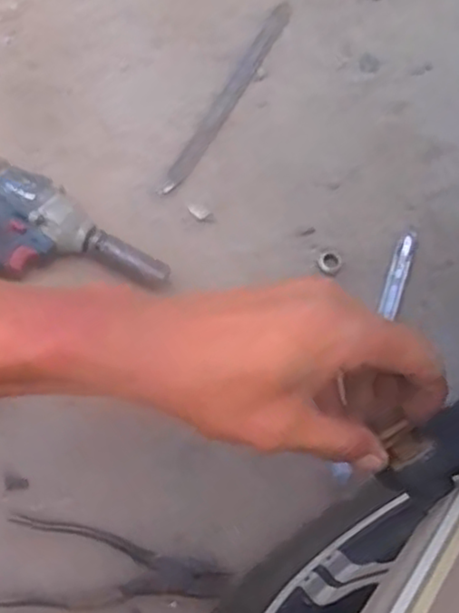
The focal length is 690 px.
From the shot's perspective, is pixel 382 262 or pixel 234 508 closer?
pixel 234 508

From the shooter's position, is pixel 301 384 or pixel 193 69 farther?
pixel 193 69

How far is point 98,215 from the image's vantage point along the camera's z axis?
2.356ft

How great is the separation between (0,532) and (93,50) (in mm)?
528

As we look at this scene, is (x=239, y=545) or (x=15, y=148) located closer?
(x=239, y=545)

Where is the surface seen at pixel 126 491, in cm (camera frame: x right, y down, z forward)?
(-9.0, 16.3, 59.0)

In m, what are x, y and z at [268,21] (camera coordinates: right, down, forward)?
(0.040, -0.312, 0.839)

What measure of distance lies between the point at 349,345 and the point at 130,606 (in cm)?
35.4

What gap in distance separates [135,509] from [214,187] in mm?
337

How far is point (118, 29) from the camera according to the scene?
81.1 centimetres

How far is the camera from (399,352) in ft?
1.028

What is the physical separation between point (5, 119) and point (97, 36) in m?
0.145

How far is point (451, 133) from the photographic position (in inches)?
32.38

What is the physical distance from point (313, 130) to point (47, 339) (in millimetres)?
560

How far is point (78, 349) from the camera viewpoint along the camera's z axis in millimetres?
298

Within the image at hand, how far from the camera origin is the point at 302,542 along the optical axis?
0.469 metres

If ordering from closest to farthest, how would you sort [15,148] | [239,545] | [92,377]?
1. [92,377]
2. [239,545]
3. [15,148]

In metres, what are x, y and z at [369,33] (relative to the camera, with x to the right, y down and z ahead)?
(0.153, -0.300, 0.854)

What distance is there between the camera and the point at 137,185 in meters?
0.730

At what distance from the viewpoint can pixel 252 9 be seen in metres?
0.846

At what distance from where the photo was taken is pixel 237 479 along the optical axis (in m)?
0.610

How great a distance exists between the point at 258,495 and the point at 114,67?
0.487 m

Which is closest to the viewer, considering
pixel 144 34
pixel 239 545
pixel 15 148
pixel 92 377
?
pixel 92 377
